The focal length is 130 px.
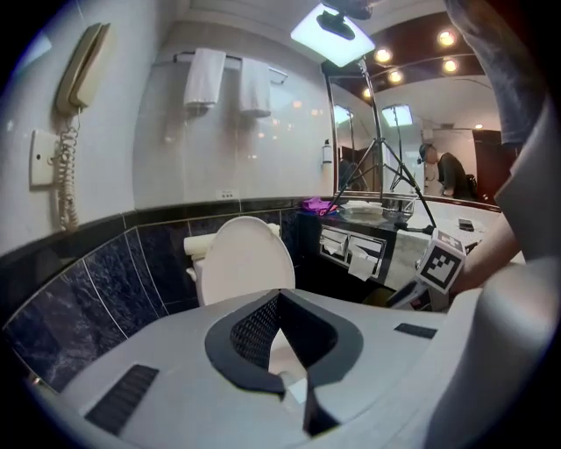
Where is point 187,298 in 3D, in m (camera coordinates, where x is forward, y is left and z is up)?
(0.544, 0.465, -0.391)

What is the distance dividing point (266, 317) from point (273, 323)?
1.6 centimetres

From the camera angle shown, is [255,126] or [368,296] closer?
[255,126]

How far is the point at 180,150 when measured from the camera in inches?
17.06

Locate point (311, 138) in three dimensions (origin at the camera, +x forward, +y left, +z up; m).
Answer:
(0.763, -0.217, 0.540)

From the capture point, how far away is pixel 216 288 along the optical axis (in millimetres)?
386

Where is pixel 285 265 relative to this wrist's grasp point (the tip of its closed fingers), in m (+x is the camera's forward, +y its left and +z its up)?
(0.413, -0.021, -0.122)

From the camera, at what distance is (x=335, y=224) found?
0.588 metres

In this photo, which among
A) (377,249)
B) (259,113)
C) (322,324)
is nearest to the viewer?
(322,324)

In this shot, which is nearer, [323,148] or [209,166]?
[209,166]

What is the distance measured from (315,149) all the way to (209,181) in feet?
2.220

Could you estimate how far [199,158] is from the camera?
48.2 centimetres

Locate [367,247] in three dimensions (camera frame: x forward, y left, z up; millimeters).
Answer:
(466, -358, -102)

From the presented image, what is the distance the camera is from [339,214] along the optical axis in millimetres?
704

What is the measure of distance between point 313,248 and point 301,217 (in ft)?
0.634

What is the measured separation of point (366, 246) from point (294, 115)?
814 mm

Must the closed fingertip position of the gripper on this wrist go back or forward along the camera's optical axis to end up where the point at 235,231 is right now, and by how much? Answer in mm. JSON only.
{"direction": "forward", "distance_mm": 326}

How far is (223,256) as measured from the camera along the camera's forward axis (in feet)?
1.342

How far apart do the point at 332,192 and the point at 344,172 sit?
0.233m

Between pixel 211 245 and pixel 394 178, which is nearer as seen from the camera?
pixel 211 245

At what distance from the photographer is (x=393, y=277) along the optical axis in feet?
1.260

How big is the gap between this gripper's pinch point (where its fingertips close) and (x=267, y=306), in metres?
0.029

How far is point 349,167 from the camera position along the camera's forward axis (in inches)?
40.34

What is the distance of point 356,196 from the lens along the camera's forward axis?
2.977 feet

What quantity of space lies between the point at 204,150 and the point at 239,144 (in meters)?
0.163

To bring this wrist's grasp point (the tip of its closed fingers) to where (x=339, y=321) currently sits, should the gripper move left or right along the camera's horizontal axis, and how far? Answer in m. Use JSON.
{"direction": "right", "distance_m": 0.025}

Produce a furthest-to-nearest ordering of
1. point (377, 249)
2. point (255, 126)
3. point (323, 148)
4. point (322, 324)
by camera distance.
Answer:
point (323, 148) > point (255, 126) > point (377, 249) > point (322, 324)
